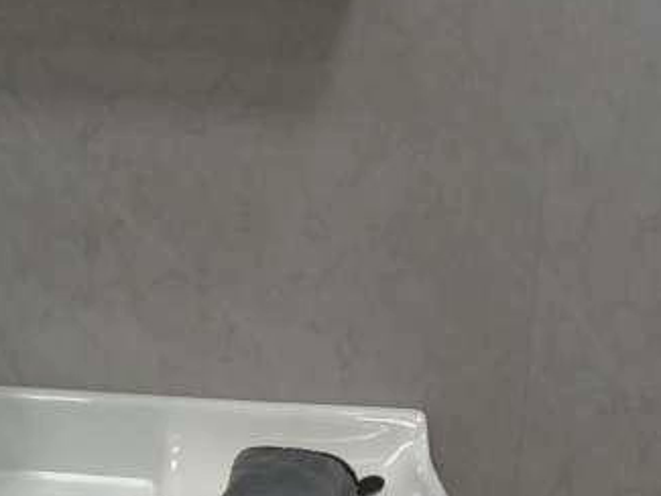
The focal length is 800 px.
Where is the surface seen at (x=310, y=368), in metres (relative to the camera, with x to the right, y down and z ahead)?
(-0.018, 0.106, 0.685)

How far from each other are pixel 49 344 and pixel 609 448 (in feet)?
1.64

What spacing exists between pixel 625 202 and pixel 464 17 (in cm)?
20.5

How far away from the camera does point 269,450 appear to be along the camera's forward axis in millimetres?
595

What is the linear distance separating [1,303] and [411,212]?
0.36m

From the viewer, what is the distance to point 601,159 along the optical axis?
0.69 meters

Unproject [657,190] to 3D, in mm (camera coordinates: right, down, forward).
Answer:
(276, -48, 687)

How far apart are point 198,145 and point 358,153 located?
135 millimetres

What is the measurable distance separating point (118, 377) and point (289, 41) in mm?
319

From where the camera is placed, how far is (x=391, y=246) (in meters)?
0.68

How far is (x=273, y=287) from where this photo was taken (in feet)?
2.24

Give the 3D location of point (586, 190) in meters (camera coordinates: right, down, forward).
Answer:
(0.216, -0.048, 0.686)

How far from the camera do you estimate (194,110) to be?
0.68 metres

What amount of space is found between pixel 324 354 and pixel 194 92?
0.25m

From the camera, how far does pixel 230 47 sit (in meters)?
0.68

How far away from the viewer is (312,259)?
68.2cm

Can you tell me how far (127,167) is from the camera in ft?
2.22

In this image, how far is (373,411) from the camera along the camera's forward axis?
0.68m
